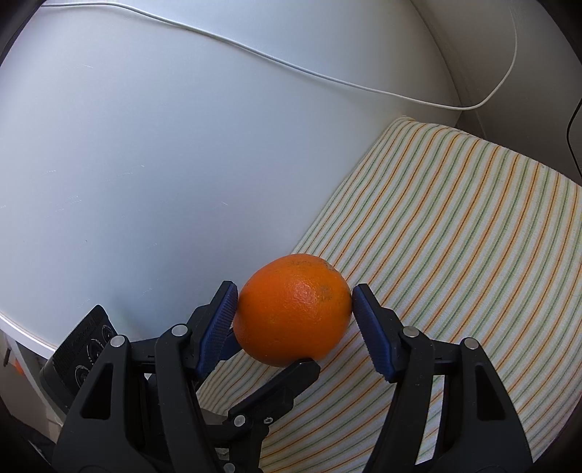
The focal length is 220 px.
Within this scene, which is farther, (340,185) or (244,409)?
(340,185)

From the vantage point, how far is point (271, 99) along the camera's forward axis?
0.413 feet

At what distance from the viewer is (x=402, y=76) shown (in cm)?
14.8

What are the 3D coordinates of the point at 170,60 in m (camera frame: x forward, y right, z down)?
(0.088, -0.071, -0.098)

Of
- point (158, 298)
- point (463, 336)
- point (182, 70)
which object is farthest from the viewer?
point (158, 298)

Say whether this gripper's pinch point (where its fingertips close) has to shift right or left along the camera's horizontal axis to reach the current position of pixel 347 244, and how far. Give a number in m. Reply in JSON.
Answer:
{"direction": "right", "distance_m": 0.036}

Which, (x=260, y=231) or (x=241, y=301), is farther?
(x=260, y=231)

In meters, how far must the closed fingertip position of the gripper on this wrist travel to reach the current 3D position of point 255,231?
0.06

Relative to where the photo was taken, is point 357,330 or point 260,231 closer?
point 357,330

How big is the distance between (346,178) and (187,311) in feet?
0.58

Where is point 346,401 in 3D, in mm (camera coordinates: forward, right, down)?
(96, 30, 97)

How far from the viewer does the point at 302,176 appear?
161 millimetres

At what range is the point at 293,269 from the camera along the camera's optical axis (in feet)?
0.36

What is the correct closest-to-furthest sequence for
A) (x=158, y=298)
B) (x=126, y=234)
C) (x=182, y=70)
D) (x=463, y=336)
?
(x=463, y=336) → (x=182, y=70) → (x=126, y=234) → (x=158, y=298)

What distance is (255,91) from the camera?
0.392 ft

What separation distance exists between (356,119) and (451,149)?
0.08 metres

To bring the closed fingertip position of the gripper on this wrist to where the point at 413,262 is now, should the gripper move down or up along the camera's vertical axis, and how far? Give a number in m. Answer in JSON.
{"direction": "up", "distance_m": 0.019}

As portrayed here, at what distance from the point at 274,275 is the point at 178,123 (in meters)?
0.10

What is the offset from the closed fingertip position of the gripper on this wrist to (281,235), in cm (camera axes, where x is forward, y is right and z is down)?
(4.8, -1.0, -3.2)

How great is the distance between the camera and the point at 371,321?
8.5cm

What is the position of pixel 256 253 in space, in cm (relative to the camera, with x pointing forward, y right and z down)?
(17.7, -2.8, 1.9)

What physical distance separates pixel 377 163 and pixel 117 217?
0.617ft

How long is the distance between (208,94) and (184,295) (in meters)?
0.15

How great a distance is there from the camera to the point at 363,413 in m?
0.09

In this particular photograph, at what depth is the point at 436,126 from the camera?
125mm

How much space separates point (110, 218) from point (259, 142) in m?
0.12

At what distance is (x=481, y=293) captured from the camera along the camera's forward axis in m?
0.07
